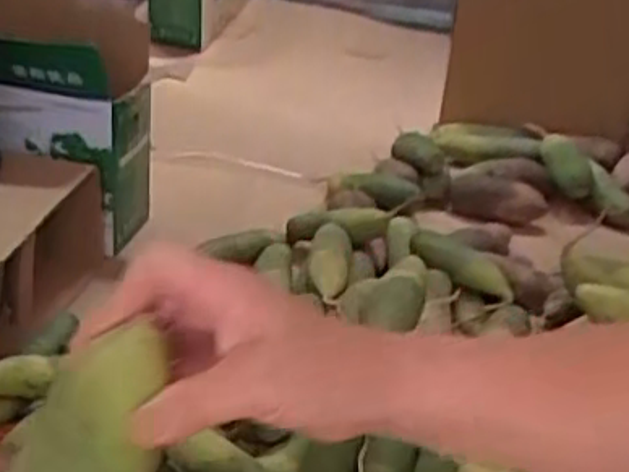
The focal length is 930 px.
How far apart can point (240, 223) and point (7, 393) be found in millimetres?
868

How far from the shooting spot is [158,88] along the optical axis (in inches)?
55.70

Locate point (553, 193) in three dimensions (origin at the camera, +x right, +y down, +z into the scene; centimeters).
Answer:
(39.2, -6.5, 172.0)

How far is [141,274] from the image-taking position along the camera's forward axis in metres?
0.39

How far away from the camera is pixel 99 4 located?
1.31m

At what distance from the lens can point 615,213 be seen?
173.7 cm

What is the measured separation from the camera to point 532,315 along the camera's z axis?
4.346 ft

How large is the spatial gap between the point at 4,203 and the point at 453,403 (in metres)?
0.95

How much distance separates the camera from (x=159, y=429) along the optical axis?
14.55 inches

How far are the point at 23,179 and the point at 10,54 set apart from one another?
181 millimetres

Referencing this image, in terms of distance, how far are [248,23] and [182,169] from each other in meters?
0.70

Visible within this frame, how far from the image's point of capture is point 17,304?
49.44 inches

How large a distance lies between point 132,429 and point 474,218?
4.288 feet

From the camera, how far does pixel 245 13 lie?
2.33m

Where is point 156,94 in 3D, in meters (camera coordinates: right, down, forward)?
(-0.244, -0.215, 1.434)

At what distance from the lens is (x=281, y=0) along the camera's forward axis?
2.55 meters

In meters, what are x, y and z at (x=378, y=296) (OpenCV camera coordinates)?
(0.075, 0.077, 1.208)

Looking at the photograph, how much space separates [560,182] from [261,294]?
1.44m
